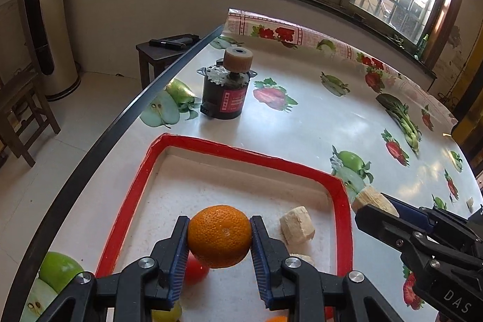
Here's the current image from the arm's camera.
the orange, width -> 33 millimetres.
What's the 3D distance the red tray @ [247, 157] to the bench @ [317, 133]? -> 146 millimetres.
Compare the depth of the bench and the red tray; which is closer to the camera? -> The red tray.
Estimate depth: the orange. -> 100 millimetres.
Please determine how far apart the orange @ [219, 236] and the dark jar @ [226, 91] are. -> 190 millimetres.
